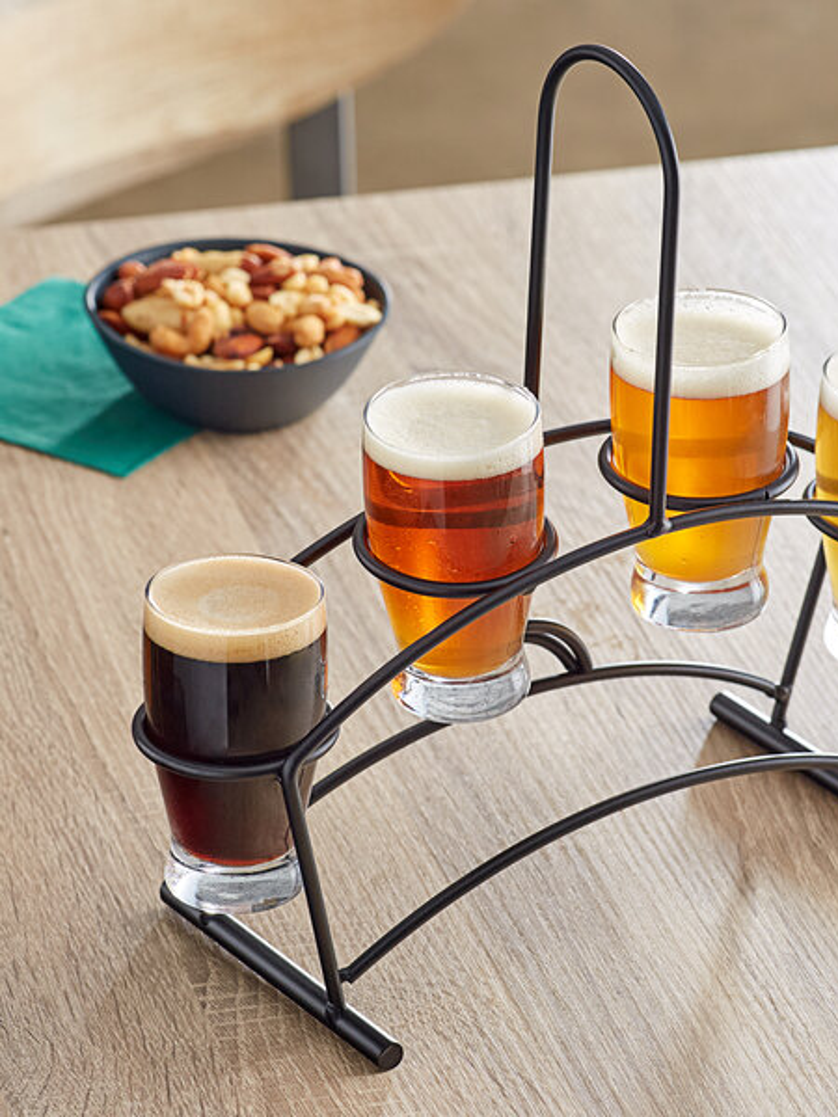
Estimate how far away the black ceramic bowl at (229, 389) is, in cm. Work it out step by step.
Edge pixels: (92, 325), (383, 325)
Actual size ≈ 13.2 cm
Size in the image = 383 − 92 = 291 px
Focal length ≈ 3510 px
Depth = focal length × actual size / size in the image = 3510 × 13.2 / 291 = 159.2 cm
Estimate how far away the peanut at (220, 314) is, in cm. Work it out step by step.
Edge pixels: (210, 290), (222, 337)
Actual size ≈ 2.2 cm
Size in the image = √((222 − 210)² + (337 − 290)²) = 49 px
Depth = focal length × actual size / size in the image = 3510 × 2.2 / 49 = 157.6 cm
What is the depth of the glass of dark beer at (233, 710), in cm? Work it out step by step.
Edge pixels: (233, 554), (233, 913)
Actual size ≈ 12.7 cm
Size in the image = 913 − 554 = 359 px
Depth = focal length × actual size / size in the image = 3510 × 12.7 / 359 = 124.2 cm
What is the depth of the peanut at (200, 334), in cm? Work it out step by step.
Edge pixels: (201, 307), (201, 354)
Actual size ≈ 2.1 cm
Size in the image = 354 − 307 = 47 px
Depth = focal length × actual size / size in the image = 3510 × 2.1 / 47 = 156.8 cm
